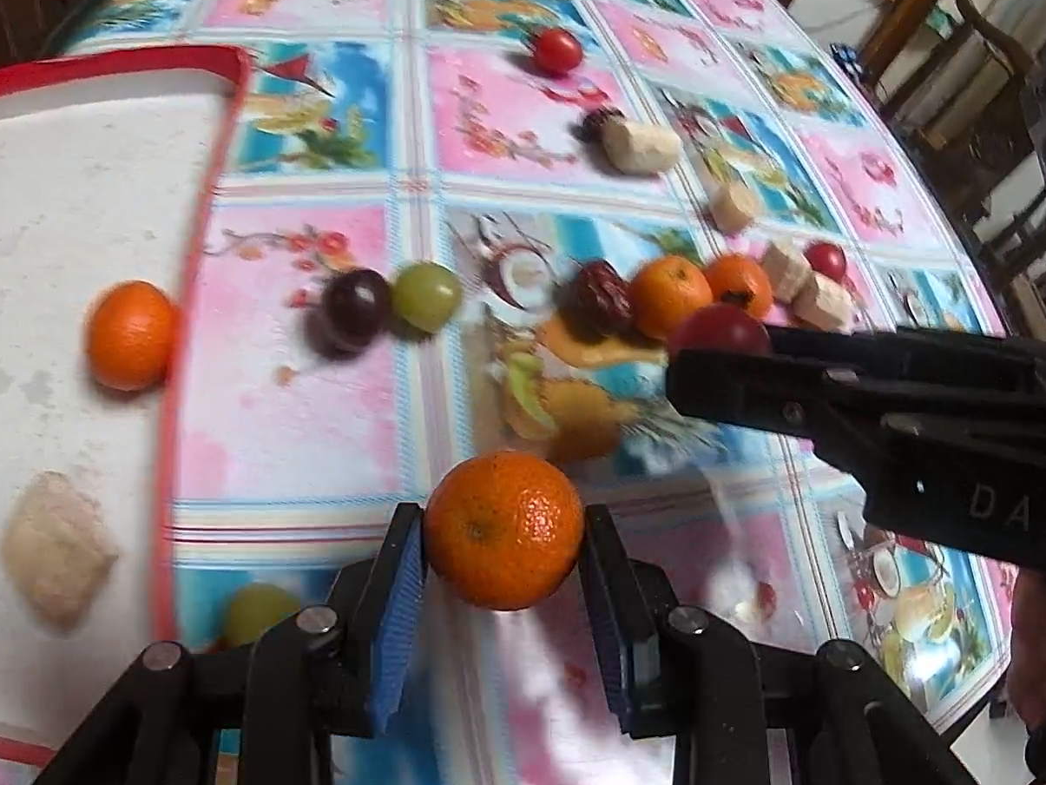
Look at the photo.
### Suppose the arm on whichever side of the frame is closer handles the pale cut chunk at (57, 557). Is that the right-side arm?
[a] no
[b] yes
a

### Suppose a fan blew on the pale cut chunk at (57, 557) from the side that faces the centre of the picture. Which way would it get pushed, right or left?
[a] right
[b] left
b

